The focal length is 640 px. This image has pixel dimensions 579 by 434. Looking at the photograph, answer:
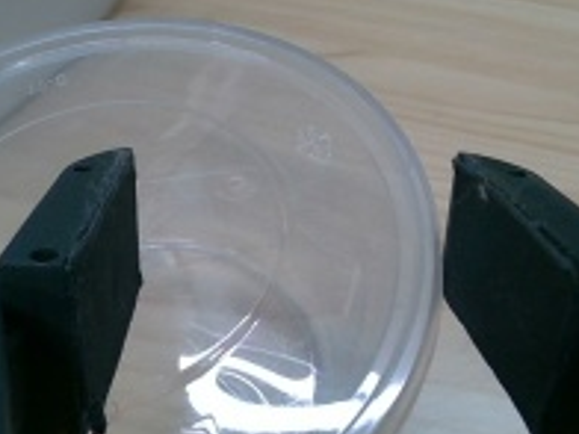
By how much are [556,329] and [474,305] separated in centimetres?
2.1

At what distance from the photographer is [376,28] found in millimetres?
254

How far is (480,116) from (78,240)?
17.5cm

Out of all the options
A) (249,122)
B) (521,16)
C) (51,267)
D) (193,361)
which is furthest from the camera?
(521,16)

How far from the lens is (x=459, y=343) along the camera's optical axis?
0.555ft

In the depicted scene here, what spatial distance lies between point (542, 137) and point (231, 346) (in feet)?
0.406

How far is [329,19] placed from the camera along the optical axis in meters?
0.259

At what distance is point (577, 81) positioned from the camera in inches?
9.14

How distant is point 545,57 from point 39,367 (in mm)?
220

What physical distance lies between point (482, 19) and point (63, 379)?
230mm

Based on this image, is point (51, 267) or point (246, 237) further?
point (246, 237)

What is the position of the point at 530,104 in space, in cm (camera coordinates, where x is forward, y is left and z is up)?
(22.5, -8.2, 3.9)

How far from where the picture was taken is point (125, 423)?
15.0cm

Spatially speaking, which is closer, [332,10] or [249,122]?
[249,122]

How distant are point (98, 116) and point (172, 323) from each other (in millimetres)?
70

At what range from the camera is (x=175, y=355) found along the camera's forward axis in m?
0.164

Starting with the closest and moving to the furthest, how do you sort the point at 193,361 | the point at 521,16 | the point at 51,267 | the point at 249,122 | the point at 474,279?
1. the point at 51,267
2. the point at 474,279
3. the point at 193,361
4. the point at 249,122
5. the point at 521,16

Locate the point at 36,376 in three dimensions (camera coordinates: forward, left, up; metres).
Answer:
(0.075, 0.030, -0.019)

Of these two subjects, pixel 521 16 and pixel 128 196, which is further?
pixel 521 16

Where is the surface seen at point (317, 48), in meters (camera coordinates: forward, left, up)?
(0.247, -0.010, 0.065)

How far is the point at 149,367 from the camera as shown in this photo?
162 millimetres

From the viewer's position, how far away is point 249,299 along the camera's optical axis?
173 mm

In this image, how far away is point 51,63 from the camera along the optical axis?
18.5cm
